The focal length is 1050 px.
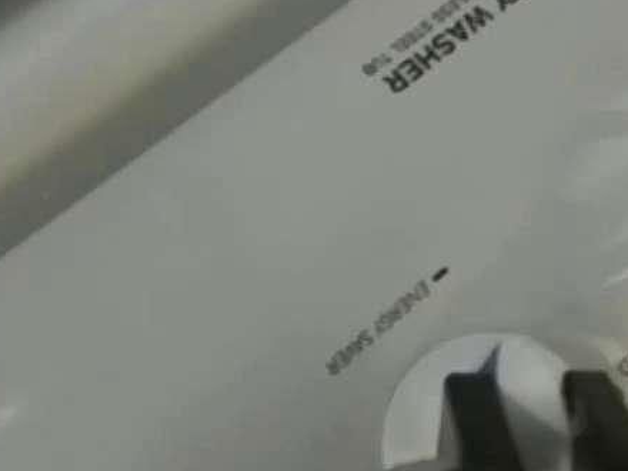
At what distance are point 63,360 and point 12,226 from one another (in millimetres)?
39

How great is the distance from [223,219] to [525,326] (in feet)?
0.194

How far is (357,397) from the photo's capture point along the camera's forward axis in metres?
0.183

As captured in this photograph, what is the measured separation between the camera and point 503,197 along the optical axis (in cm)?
20.1

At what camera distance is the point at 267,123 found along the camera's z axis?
203 millimetres

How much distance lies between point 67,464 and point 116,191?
5.2cm

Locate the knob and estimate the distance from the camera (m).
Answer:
[537,418], 0.168 m

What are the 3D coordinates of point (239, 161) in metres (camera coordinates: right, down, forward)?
(-0.014, -0.014, 0.200)

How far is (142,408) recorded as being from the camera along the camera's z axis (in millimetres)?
179

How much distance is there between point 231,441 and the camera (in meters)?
0.178

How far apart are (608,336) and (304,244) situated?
5.9cm

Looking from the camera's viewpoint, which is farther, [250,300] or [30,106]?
[30,106]

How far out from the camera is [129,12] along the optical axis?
8.42 inches

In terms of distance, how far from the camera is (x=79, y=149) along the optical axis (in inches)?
8.49

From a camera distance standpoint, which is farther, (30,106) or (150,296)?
(30,106)

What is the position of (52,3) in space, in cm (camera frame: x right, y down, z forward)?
(-5.0, -4.4, 20.6)

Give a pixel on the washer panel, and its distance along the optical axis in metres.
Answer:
(183, 283), 0.188 metres

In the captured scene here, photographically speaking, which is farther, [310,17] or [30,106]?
[310,17]

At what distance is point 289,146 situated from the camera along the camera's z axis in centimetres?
20.1
